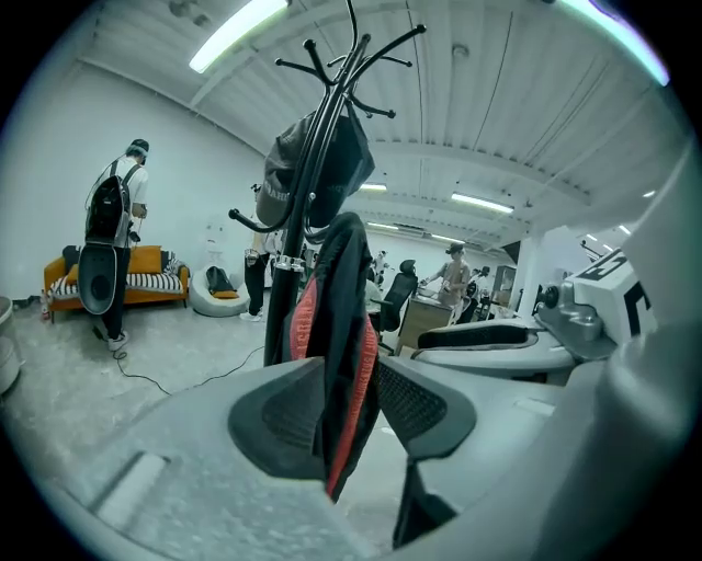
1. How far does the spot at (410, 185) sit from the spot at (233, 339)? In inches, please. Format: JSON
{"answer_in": 157.2}
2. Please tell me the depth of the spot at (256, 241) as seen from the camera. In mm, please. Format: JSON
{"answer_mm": 1742}
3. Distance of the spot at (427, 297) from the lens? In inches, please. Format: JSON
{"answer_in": 84.4}
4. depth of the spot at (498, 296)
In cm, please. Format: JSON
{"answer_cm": 339.3}
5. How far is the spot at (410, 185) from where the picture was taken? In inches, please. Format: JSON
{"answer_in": 123.8}
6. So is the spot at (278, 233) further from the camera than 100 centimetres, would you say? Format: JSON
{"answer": true}
